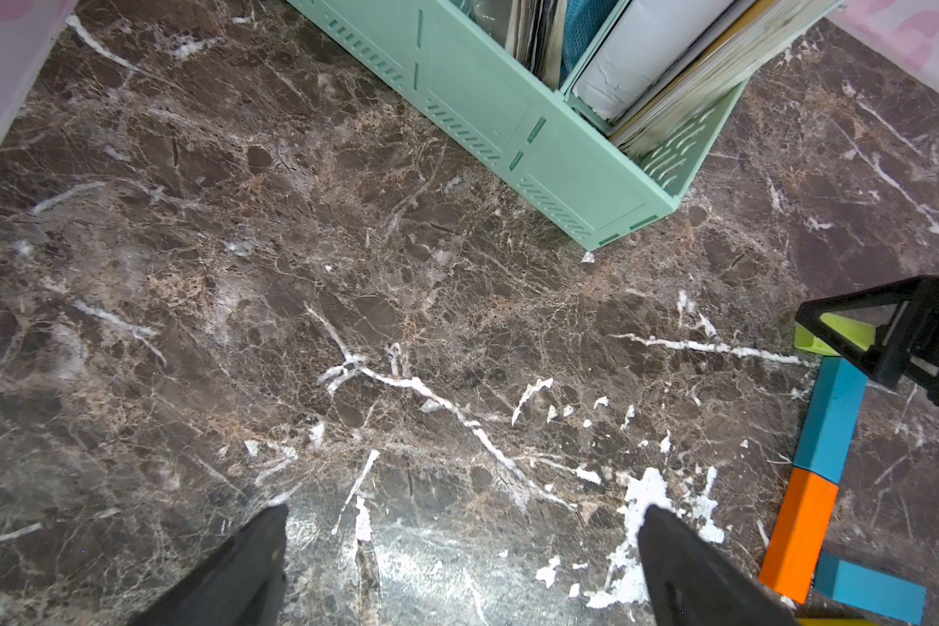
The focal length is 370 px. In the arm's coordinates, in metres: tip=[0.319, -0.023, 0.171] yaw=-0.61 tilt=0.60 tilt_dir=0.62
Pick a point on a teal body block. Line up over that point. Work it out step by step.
Teal body block: at (839, 390)
Where the gripper would land: (411, 423)
Error right in the image ≈ 0.334 m
Error up in the image ≈ 0.014 m
Image right, in the arm's axes = (cos(yaw), sin(yaw)) = (cos(-0.61), sin(-0.61)) = (0.820, -0.573)
Image up, in the arm's axes = (-sin(yaw), cos(yaw)) = (0.573, 0.820)
Move = error right × image right + error up × image up = 0.334 × (0.820, -0.573) + 0.014 × (0.573, 0.820) = (0.282, -0.180) m
Target = tip + move = (0.319, -0.023) + (0.282, -0.180) = (0.601, -0.203) m
Length of the move = √(0.282² + (-0.180)²) = 0.335 m
Lined up before moving (within 0.02 m)? 0.335 ≥ 0.02, so no
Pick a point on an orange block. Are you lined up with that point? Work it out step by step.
Orange block: at (788, 571)
Where the gripper would land: (411, 423)
Error right in the image ≈ 0.282 m
Error up in the image ≈ -0.112 m
Image right, in the arm's axes = (cos(yaw), sin(yaw)) = (cos(-0.61), sin(-0.61)) = (0.820, -0.573)
Image up, in the arm's axes = (-sin(yaw), cos(yaw)) = (0.573, 0.820)
Move = error right × image right + error up × image up = 0.282 × (0.820, -0.573) + (-0.112) × (0.573, 0.820) = (0.167, -0.253) m
Target = tip + move = (0.319, -0.023) + (0.167, -0.253) = (0.486, -0.276) m
Length of the move = √(0.167² + (-0.253)²) = 0.303 m
Lined up (within 0.02 m)? 0.303 ≥ 0.02, so no
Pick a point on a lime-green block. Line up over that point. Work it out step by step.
Lime-green block: at (857, 331)
Where the gripper would land: (411, 423)
Error right in the image ≈ 0.298 m
Error up in the image ≈ 0.056 m
Image right, in the arm's axes = (cos(yaw), sin(yaw)) = (cos(-0.61), sin(-0.61)) = (0.820, -0.573)
Image up, in the arm's axes = (-sin(yaw), cos(yaw)) = (0.573, 0.820)
Move = error right × image right + error up × image up = 0.298 × (0.820, -0.573) + 0.056 × (0.573, 0.820) = (0.276, -0.125) m
Target = tip + move = (0.319, -0.023) + (0.276, -0.125) = (0.595, -0.148) m
Length of the move = √(0.276² + (-0.125)²) = 0.303 m
Lined up before moving (within 0.02 m)? 0.303 ≥ 0.02, so no
